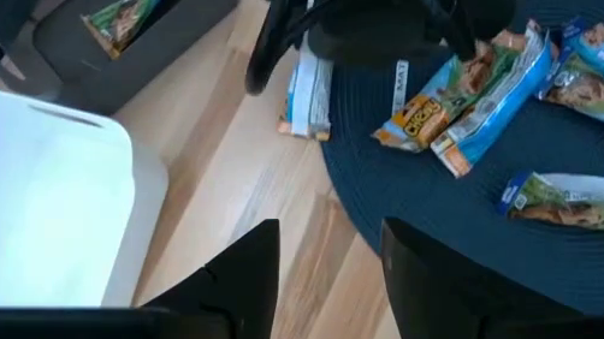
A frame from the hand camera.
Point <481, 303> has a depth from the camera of 0.062 meters.
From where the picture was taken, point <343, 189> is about 0.308 meters away.
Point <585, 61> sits 0.293 meters from the camera.
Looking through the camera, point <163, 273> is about 0.309 meters away.
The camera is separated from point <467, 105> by 0.295 meters.
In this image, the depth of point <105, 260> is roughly 0.308 meters.
